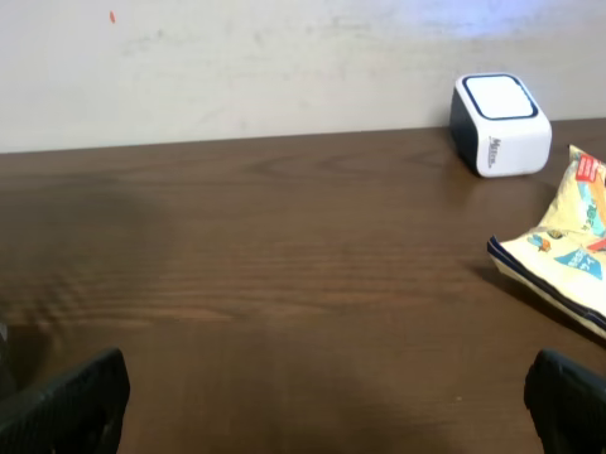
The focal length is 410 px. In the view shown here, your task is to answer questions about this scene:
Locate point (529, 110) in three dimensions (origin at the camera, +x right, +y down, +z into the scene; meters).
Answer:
(0.260, -0.134, 0.454)

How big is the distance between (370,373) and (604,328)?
0.16m

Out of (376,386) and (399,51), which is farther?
(399,51)

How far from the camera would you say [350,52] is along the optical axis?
53.6 centimetres

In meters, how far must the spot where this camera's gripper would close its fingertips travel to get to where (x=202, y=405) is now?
0.19

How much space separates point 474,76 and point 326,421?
445 mm

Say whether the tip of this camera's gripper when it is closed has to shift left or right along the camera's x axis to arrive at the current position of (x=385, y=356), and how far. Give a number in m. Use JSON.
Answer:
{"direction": "right", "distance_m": 0.053}

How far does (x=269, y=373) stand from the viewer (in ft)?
0.90

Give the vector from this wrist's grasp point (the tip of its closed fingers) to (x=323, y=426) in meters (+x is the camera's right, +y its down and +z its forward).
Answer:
(0.009, 0.085, 0.147)

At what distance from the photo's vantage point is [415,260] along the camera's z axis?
0.36 metres

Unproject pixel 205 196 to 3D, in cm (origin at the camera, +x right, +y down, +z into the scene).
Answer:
(-10.9, -3.5, 46.6)

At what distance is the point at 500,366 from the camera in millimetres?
266

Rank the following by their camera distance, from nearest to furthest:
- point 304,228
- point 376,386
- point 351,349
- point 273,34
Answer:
1. point 376,386
2. point 351,349
3. point 304,228
4. point 273,34

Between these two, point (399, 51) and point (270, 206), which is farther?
point (399, 51)

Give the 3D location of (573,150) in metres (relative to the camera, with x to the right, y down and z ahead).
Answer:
(0.246, -0.070, 0.358)

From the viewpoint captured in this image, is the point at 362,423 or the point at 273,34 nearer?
the point at 362,423

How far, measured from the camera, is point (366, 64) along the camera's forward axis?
1.791ft

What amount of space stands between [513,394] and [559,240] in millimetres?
139

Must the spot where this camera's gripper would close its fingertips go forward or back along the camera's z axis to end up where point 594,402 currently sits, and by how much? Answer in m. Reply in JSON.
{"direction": "back", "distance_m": 0.024}

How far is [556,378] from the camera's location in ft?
0.27

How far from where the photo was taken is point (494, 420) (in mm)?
237

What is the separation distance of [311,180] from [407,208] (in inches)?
4.75

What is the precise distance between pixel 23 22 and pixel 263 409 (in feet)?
1.74

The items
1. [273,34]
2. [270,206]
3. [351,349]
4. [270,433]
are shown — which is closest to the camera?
[270,433]

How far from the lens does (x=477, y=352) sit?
0.28 meters

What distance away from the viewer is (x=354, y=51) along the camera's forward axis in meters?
0.54

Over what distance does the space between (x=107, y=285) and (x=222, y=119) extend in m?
0.30
